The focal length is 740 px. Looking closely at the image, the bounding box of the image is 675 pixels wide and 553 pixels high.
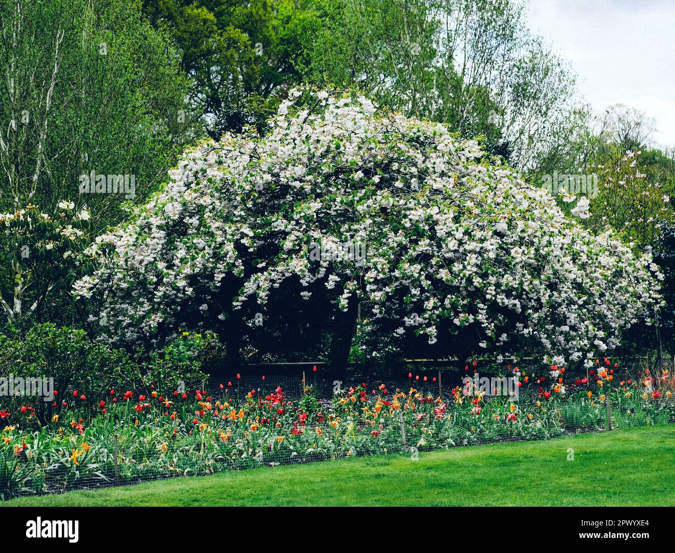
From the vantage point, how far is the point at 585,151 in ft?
92.5

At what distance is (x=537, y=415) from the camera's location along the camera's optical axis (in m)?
12.1

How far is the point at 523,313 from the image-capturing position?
13773mm

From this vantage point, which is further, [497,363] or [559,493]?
[497,363]

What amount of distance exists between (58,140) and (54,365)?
10.2m

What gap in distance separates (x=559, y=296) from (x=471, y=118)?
14.1 meters

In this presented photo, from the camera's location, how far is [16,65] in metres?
19.4

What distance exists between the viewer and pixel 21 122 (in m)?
19.3

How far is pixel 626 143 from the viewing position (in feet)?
143

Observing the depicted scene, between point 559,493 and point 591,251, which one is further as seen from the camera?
point 591,251

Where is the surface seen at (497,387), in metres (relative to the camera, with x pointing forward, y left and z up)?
(13.30, -2.88, -1.99)

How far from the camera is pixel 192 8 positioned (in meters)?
33.8

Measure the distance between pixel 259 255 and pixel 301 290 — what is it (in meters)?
1.07

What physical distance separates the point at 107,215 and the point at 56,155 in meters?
2.01

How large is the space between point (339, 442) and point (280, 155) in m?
5.73

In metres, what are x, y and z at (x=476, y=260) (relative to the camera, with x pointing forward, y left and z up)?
(12.46, -2.35, 0.27)

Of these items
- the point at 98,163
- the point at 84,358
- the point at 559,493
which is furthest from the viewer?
the point at 98,163

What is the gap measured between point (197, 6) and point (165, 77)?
10.7 metres

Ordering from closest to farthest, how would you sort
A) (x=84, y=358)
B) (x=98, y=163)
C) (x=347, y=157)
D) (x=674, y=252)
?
1. (x=84, y=358)
2. (x=347, y=157)
3. (x=674, y=252)
4. (x=98, y=163)

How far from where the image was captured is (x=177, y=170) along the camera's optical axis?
1452 cm

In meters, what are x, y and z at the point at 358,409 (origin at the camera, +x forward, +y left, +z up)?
(11.96, -0.34, -2.15)

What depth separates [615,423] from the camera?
1234cm
